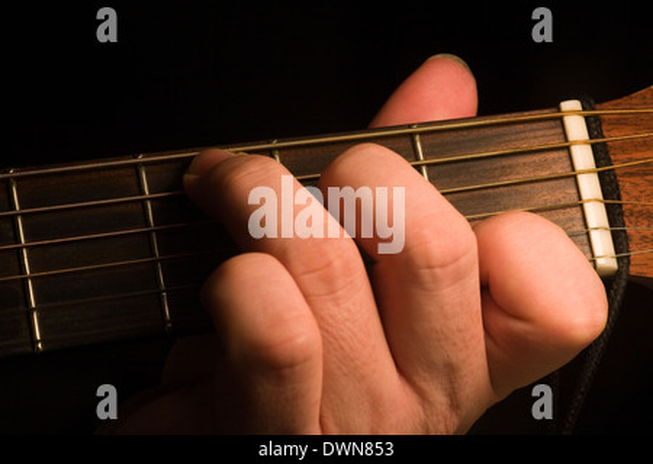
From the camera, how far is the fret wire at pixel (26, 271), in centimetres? 22
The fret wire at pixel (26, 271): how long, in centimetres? 5
